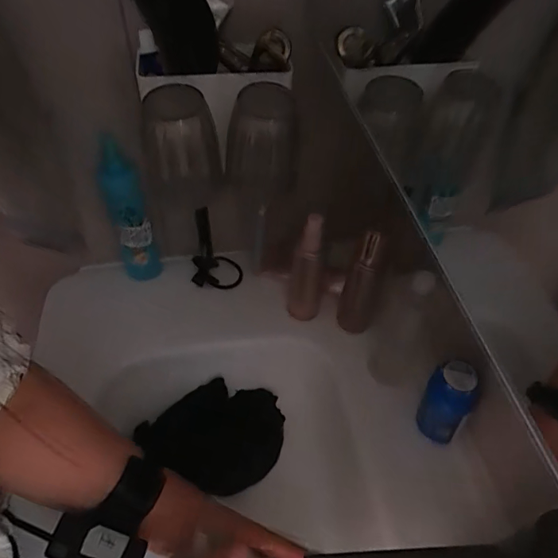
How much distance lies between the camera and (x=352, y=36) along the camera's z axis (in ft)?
1.467

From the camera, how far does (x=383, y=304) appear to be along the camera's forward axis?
582mm

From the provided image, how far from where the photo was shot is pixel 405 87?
1.372ft

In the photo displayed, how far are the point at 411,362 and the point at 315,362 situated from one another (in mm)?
124

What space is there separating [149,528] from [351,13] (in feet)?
1.754

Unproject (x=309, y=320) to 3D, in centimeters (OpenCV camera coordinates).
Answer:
(4.0, 5.5, 60.9)

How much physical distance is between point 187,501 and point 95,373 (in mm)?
233

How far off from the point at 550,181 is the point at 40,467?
0.638 m

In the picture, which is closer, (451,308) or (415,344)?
(451,308)

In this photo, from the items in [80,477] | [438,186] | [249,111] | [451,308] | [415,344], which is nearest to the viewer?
[80,477]

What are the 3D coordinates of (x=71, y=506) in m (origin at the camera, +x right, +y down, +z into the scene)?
(-0.162, 0.178, 0.360)

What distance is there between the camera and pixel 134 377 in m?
0.577

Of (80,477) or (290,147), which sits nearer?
(80,477)

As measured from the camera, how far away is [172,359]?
23.24 inches

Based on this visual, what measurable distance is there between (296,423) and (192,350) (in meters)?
0.166

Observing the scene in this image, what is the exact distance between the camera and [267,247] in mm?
693

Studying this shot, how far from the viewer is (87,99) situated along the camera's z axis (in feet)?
1.476

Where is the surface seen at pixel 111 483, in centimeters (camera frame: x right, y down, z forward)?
(-13.5, 16.5, 37.3)

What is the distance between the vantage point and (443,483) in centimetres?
49.7

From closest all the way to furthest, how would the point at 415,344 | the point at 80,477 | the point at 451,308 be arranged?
the point at 80,477 < the point at 451,308 < the point at 415,344

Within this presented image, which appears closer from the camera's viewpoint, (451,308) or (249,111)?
(249,111)

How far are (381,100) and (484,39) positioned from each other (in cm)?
12.1

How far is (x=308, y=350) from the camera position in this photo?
1.921ft
